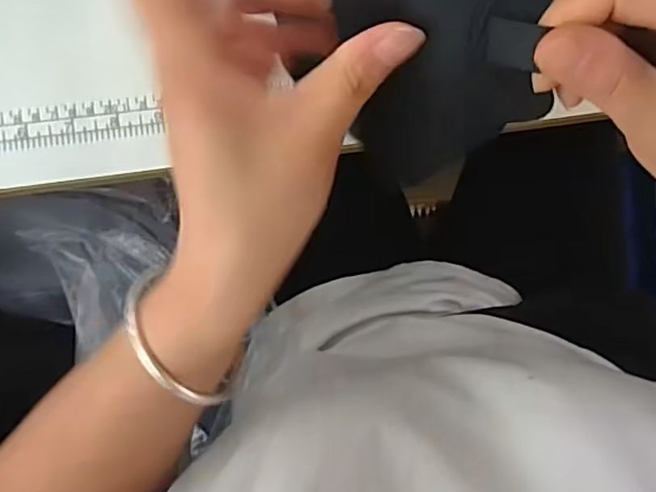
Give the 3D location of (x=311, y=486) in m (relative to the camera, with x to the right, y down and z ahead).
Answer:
(-0.004, 0.091, 0.246)

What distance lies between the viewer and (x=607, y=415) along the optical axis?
25.4 centimetres

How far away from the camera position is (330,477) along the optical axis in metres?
0.248

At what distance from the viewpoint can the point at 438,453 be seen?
26.3cm

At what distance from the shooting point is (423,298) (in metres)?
0.458

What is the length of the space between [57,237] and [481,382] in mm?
321

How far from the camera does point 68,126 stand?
14.49 inches

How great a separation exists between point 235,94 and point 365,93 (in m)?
0.044

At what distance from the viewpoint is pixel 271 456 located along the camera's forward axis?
0.888 feet

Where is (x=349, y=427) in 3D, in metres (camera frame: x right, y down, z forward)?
(0.012, 0.076, 0.268)

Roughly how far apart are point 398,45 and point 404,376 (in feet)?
0.564

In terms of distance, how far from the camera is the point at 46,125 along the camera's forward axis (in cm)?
36.8

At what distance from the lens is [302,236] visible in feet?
0.768

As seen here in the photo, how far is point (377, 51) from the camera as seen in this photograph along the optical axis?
0.644 feet

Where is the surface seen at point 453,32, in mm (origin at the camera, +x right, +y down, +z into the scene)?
(43, -73, 191)
